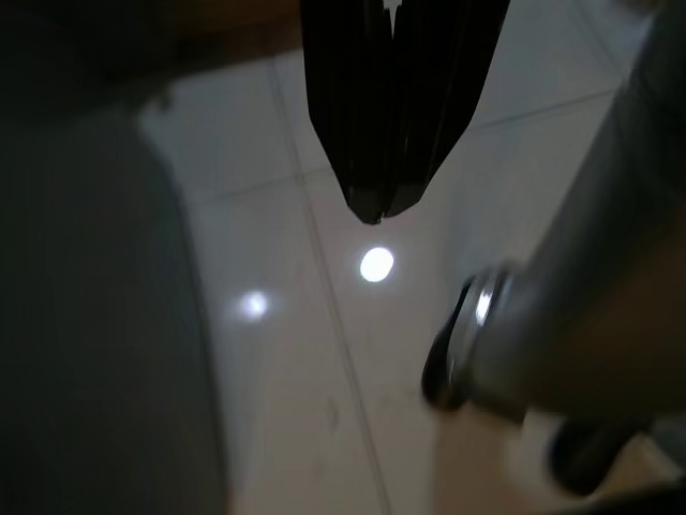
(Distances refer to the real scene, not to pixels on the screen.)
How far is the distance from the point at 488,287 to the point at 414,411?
12.84 inches

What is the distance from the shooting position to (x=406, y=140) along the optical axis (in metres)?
0.076

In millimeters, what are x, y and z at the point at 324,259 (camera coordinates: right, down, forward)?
(-29, -9, 655)

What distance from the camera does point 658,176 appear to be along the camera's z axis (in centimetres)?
15.1

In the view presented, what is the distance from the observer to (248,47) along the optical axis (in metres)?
0.838

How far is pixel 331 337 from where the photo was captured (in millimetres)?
618

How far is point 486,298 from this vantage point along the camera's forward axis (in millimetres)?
299

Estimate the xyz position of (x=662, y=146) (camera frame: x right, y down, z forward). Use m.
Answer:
(0.111, -0.041, 0.146)

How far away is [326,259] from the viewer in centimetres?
65.4

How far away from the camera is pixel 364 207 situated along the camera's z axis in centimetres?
9.2

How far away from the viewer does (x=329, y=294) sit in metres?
0.637
